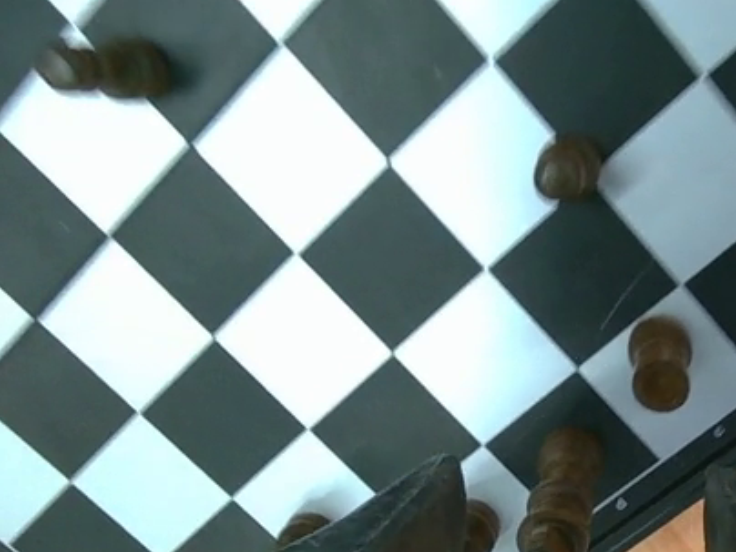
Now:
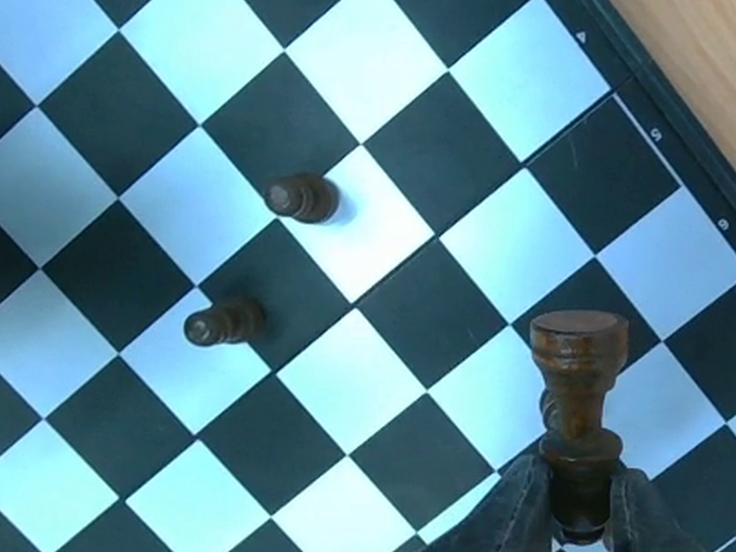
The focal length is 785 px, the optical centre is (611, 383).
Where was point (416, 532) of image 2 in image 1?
[391, 353]
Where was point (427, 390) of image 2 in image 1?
[388, 161]
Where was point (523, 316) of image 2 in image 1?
[506, 47]
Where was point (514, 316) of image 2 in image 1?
[493, 47]
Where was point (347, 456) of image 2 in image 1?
[296, 255]
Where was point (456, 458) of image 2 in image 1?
[433, 253]
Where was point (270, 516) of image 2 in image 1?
[212, 336]
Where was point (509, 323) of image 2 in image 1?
[487, 58]
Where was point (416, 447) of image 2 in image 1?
[381, 240]
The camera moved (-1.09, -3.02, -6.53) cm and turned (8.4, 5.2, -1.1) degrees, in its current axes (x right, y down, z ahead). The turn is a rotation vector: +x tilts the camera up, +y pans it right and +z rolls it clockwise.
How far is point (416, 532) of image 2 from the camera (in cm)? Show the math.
Same point in image 1: (391, 353)
Lens distortion: small
With the camera's turn undone = (391, 353) rotated by (-8.4, -5.2, 1.1) degrees = (310, 464)
Parallax in x = 310 − 416 = -106 px
Pixels from centre = 310 − 611 = -301 px
Depth = (focal length × move right − pixels from centre × move ahead) ÷ parallax = (785 × (-1.09) − (-301) × (-6.53)) ÷ (-106) = (-855.65 − 1965.53) ÷ (-106) = -2821.18 ÷ (-106) = 26.6 cm
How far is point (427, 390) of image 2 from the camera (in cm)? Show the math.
Same point in image 1: (388, 161)
Lens distortion: small
With the camera's turn undone = (388, 161) rotated by (-8.4, -5.2, 1.1) degrees = (320, 272)
Parallax in y = 272 − 390 = -118 px
Pixels from centre = 272 − 383 = -111 px
Depth = (focal length × move down − pixels from centre × move ahead) ÷ parallax = (785 × (-3.02) − (-111) × (-6.53)) ÷ (-118) = (-2370.7 − 724.83) ÷ (-118) = -3095.53 ÷ (-118) = 26.2 cm
